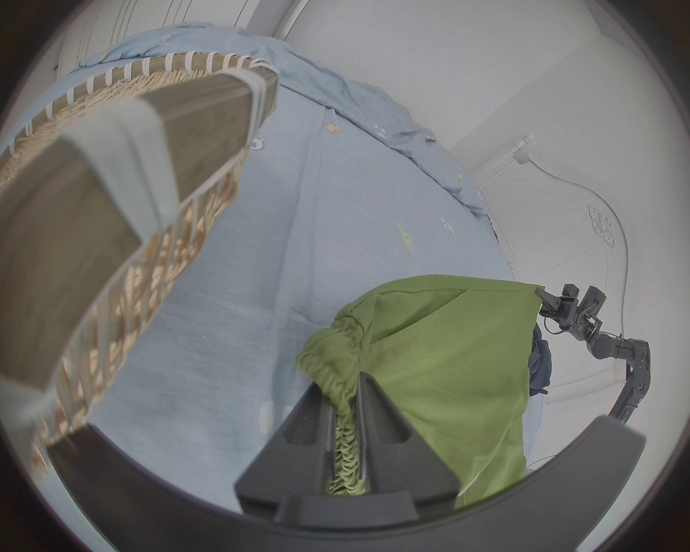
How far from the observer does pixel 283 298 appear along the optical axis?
0.114m

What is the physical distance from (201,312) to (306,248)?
0.084 metres

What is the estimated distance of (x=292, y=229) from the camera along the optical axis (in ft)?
0.460

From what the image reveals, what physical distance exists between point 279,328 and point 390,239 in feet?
0.521

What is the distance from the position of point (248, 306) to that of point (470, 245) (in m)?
0.512

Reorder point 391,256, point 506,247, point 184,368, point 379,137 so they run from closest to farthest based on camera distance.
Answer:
point 184,368
point 391,256
point 379,137
point 506,247

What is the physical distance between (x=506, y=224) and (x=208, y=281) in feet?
4.223

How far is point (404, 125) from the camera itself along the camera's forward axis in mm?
434

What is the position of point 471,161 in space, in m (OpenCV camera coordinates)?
(0.980, -0.894, 1.130)

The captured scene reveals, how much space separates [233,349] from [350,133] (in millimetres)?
391

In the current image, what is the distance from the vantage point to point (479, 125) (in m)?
1.057

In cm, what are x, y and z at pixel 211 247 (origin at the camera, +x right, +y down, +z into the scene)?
(-8.2, -1.8, 9.9)

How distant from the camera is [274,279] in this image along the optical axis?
11.6 cm

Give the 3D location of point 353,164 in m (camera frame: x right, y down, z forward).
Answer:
(0.013, -0.164, 0.248)

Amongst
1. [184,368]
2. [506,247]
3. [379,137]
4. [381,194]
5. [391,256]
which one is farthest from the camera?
[506,247]

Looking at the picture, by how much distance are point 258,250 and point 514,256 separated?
3.897 ft

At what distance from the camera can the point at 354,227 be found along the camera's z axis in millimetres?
183

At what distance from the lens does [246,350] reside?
0.089 metres

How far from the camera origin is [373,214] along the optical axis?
0.701ft

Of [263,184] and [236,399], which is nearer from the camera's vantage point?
[236,399]

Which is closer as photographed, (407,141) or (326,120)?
(326,120)

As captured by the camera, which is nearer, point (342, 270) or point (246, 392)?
point (246, 392)

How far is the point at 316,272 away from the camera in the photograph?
136 mm
